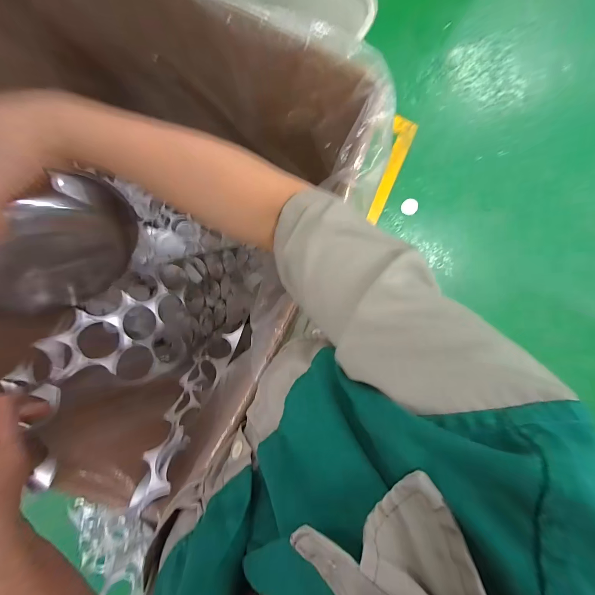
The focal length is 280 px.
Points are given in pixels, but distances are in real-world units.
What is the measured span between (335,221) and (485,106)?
3.994 ft

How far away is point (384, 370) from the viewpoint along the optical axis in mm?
142

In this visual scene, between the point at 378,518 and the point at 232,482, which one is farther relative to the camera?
the point at 232,482

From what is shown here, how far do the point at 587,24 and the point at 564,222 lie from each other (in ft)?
2.43

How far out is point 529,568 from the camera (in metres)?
0.09

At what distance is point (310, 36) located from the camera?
279mm

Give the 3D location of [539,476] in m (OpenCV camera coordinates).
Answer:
(0.082, 0.061, 0.094)

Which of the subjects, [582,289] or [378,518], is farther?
[582,289]

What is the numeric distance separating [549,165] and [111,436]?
1667 mm

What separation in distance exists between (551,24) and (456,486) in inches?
70.31

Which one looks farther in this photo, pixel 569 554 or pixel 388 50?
pixel 388 50

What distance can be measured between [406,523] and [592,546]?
0.06 meters

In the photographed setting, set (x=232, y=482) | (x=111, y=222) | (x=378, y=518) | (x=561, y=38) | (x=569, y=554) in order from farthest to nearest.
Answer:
(x=561, y=38) > (x=111, y=222) > (x=232, y=482) > (x=378, y=518) > (x=569, y=554)

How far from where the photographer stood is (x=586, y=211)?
1107 millimetres

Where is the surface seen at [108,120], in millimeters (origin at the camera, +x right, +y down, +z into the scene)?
(-144, -135, 212)

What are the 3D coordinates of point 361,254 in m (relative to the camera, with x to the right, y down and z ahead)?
(0.045, -0.030, 0.192)

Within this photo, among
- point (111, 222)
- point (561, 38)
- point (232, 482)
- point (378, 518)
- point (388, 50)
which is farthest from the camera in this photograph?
point (561, 38)

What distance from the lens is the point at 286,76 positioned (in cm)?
34.2

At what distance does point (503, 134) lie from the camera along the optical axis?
3.461ft

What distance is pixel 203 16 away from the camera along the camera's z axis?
0.951ft

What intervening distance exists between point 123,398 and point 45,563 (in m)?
0.19

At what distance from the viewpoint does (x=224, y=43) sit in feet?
1.03

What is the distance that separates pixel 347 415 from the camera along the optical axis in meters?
0.16
